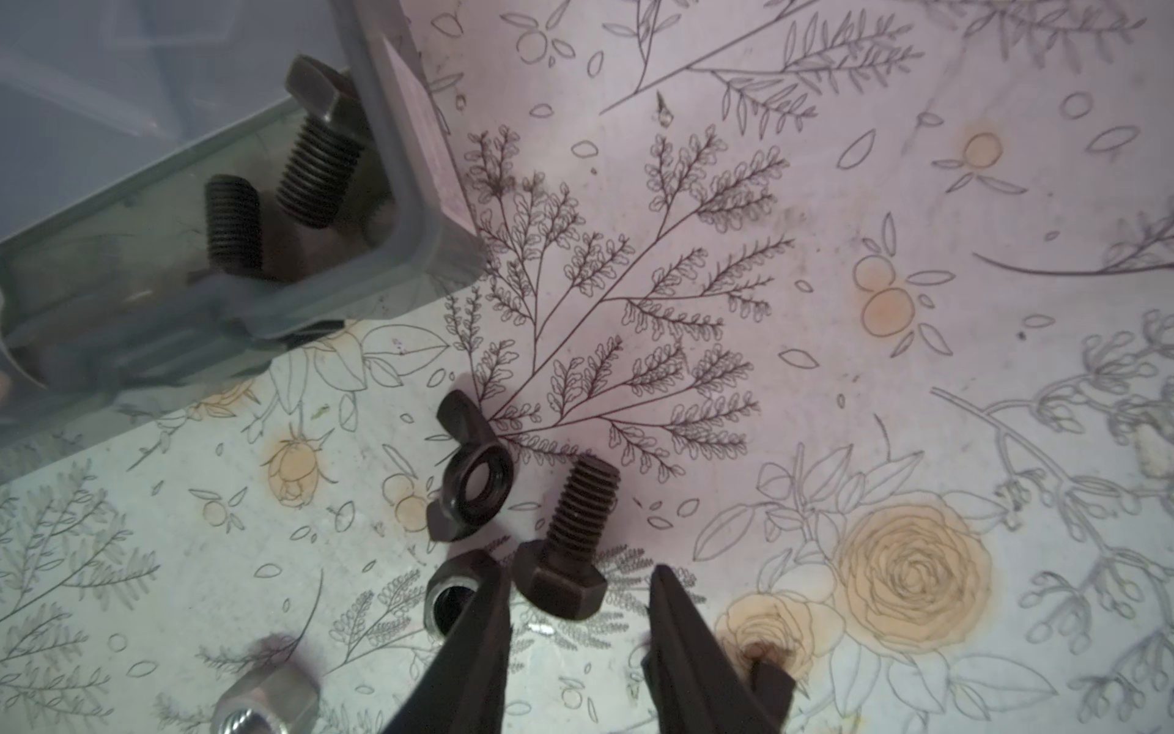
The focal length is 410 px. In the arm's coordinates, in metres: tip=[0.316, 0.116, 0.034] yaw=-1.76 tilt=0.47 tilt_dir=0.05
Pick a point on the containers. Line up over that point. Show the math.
Containers: pixel (407, 210)
Going straight down, the gripper lands at: (575, 591)
Offset right in the image ≈ -0.024 m
Offset up in the image ≈ 0.073 m
Image right, in the arm's axes = (cos(yaw), sin(yaw)) = (cos(-1.76), sin(-1.76)) = (-0.188, -0.982)
Image up, in the arm's axes = (-sin(yaw), cos(yaw)) = (0.982, -0.188)
Move = offset right · image right + offset up · image up = -0.024 · (-0.188, -0.982) + 0.073 · (0.982, -0.188) = (0.076, 0.010) m
Goal = tip + move = (0.316, 0.116) + (0.076, 0.010) = (0.392, 0.126) m
Length of the move = √(0.076² + 0.010²) = 0.077 m
Lined up before the move (within 0.02 m)? 0.077 ≥ 0.02, so no
